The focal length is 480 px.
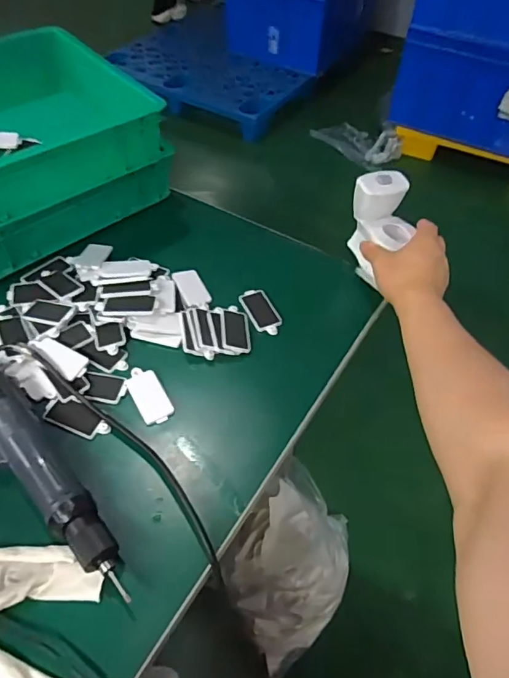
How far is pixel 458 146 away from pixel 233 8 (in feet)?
3.765

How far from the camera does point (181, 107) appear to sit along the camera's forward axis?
2.385m

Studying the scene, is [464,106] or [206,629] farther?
[464,106]

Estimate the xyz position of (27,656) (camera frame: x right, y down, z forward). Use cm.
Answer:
(-17.0, 23.9, 36.0)

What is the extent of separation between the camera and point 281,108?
6.963 ft

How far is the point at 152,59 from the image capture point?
2.196 metres

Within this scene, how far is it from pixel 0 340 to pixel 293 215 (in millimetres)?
1894

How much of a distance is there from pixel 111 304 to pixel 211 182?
6.534ft

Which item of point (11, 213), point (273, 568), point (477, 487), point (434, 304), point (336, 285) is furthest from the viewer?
point (273, 568)

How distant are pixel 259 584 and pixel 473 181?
5.690 feet

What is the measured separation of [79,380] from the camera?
508mm

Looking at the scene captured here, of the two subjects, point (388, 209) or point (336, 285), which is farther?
point (336, 285)

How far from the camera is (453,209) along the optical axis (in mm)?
1978

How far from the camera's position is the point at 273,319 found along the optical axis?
58.0 cm

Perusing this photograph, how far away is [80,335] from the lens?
1.789 feet

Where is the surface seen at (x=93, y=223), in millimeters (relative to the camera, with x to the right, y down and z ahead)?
(-219, -157, 652)

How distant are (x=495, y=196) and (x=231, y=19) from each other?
4.487 feet

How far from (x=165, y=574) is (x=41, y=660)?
10.5 cm

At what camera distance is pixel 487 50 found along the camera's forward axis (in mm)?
1631

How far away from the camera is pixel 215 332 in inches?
21.64

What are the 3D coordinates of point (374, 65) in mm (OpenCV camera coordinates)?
(624, -1429, 2501)

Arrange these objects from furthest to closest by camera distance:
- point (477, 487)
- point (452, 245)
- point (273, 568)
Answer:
point (452, 245) > point (273, 568) > point (477, 487)

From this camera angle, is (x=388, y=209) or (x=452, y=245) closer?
(x=388, y=209)
